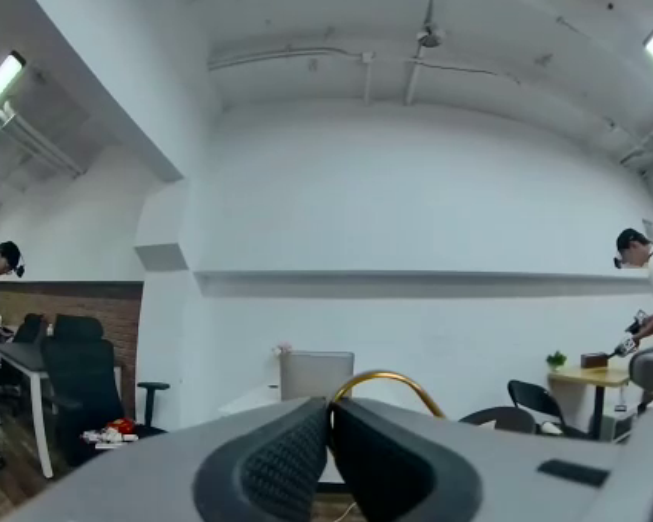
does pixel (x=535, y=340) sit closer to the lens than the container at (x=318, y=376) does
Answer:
No
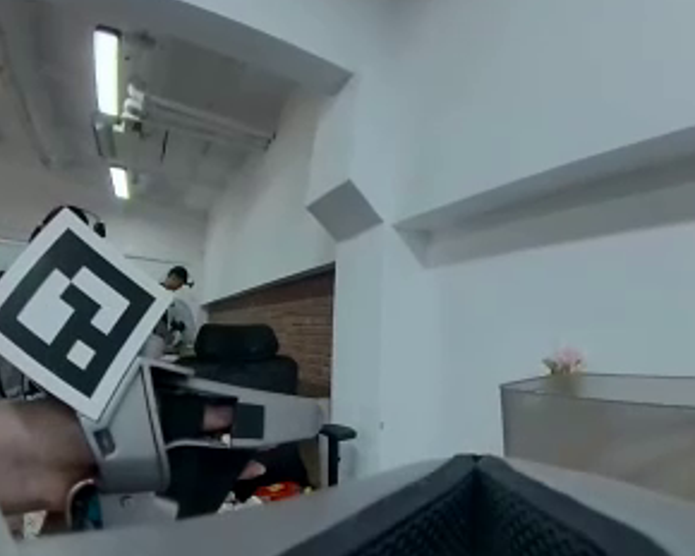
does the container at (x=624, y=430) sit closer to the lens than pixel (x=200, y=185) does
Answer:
Yes
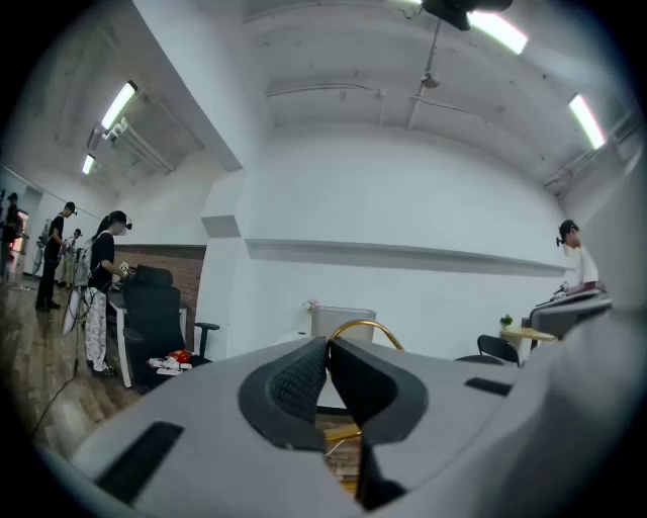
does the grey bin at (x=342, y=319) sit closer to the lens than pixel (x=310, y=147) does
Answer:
Yes
